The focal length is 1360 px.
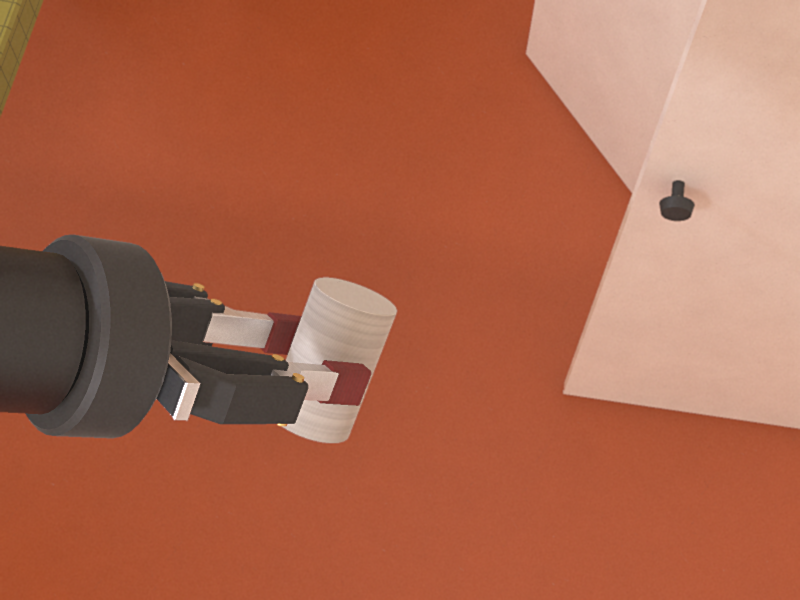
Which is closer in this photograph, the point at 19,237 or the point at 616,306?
the point at 616,306

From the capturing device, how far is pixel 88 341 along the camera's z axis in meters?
0.452

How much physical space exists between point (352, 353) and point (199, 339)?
61mm

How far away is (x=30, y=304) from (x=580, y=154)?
50.93 inches

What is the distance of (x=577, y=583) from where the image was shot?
4.790 ft

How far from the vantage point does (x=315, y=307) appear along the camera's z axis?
0.535 m

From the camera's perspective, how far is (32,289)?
0.439 meters

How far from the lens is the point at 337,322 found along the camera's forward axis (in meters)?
0.530

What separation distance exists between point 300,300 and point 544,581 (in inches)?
16.80

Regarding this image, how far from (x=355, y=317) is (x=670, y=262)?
722mm

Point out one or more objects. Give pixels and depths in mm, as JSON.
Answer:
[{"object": "cylinder", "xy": [340, 337], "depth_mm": 531}]

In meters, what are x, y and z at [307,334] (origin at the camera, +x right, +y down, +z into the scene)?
(-0.037, 0.014, 0.537)

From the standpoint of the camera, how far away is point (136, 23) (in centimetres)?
174.0

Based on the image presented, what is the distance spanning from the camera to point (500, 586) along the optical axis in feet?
4.782

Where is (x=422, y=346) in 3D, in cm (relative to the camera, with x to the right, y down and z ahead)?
(2.6, 5.4, 156.7)

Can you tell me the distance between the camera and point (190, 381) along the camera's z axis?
1.497ft

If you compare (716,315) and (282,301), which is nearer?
(716,315)
